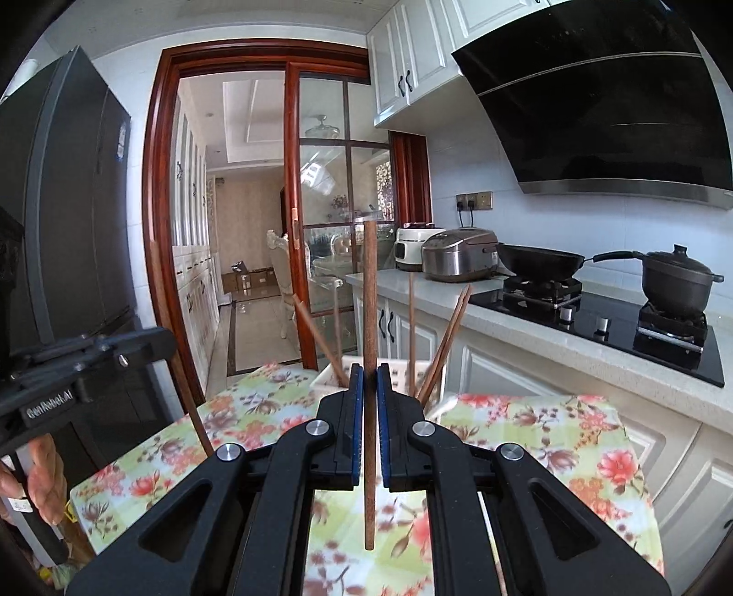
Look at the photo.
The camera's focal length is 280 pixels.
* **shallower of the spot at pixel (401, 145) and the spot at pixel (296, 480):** The spot at pixel (296, 480)
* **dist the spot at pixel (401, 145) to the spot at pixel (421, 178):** 0.26 meters
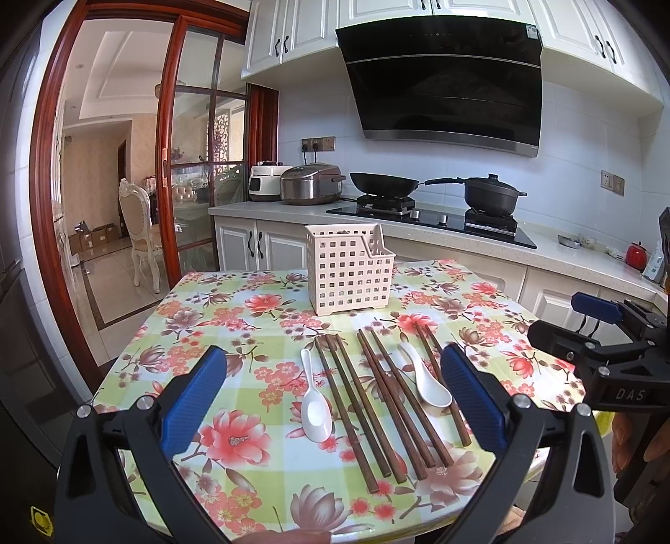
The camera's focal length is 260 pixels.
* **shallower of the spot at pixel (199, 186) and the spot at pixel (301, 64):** The spot at pixel (301, 64)
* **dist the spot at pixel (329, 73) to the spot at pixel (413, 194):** 0.91 meters
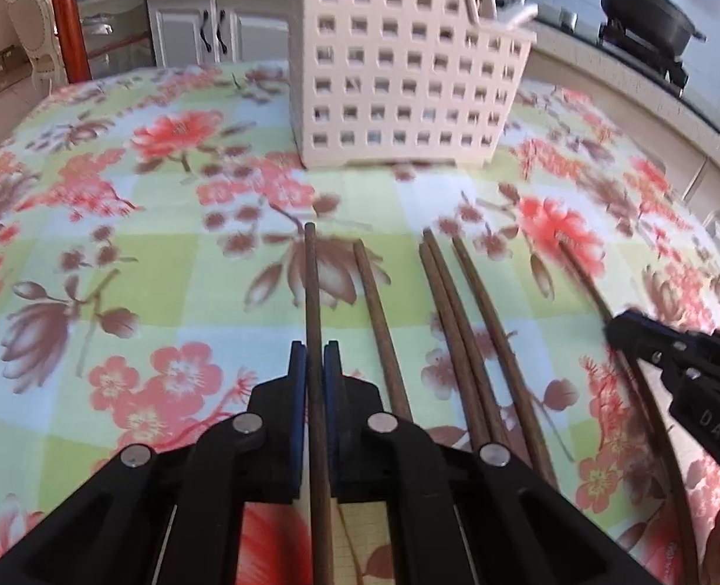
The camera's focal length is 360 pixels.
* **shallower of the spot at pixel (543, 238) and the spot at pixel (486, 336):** The spot at pixel (486, 336)
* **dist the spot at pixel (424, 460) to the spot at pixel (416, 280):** 0.12 meters
